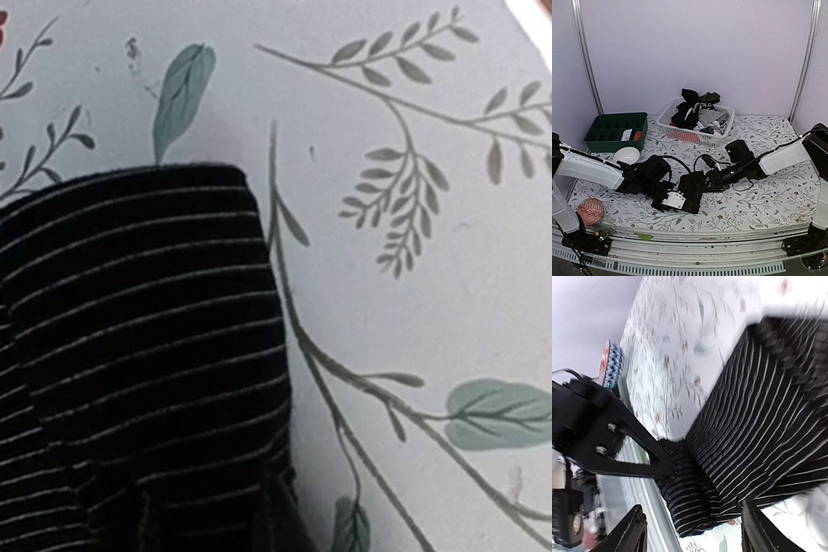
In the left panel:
**Question:** how do i move the hand so it points straight at the underwear near (126, 319), left/right and up/down
Roughly is fine.
**Answer:** 1 cm to the left, 3 cm up

